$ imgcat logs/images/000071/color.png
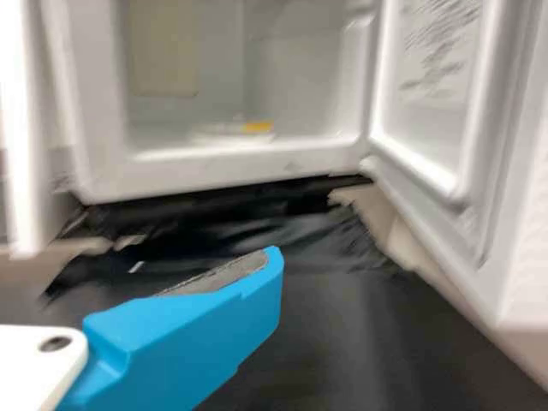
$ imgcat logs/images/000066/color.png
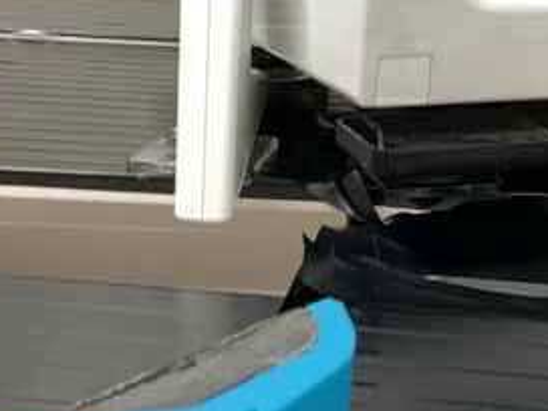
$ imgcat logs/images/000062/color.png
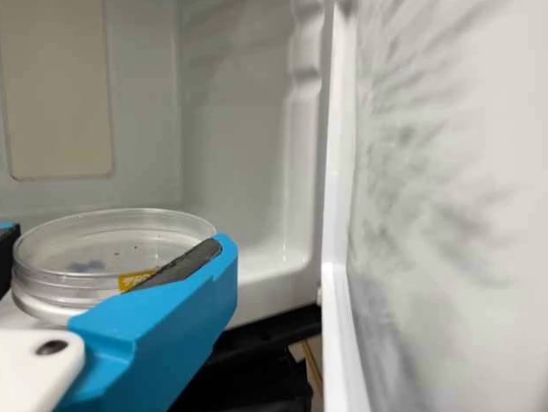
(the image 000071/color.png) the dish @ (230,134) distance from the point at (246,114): 0.25 m
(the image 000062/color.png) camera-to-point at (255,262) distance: 0.31 m
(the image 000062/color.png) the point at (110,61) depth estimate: 0.45 m
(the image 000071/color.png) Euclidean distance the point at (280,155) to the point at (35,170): 0.21 m
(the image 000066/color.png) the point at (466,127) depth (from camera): 0.32 m
